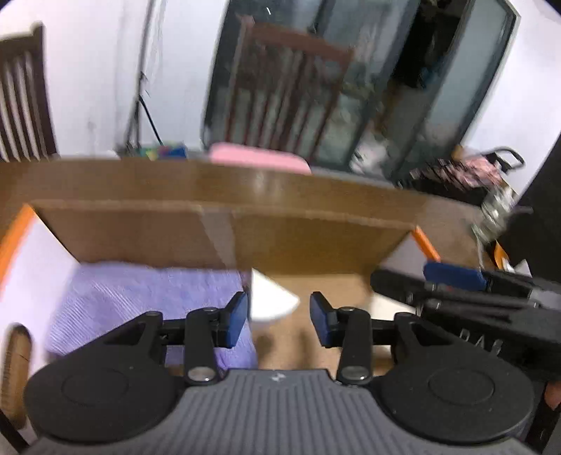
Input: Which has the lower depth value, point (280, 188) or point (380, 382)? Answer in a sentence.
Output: Point (280, 188) and point (380, 382) differ in depth, and the closer of them is point (380, 382).
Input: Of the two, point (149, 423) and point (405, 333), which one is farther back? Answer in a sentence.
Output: When point (149, 423) and point (405, 333) are compared by camera distance, the farther is point (405, 333).
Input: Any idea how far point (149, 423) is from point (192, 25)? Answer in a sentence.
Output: Between point (149, 423) and point (192, 25), the distance is 1.629 meters.
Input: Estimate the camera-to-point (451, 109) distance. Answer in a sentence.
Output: Relative to the camera, point (451, 109) sits at a depth of 1.786 meters.
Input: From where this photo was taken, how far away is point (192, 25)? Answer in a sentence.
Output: The estimated depth of point (192, 25) from the camera is 1.046 meters.
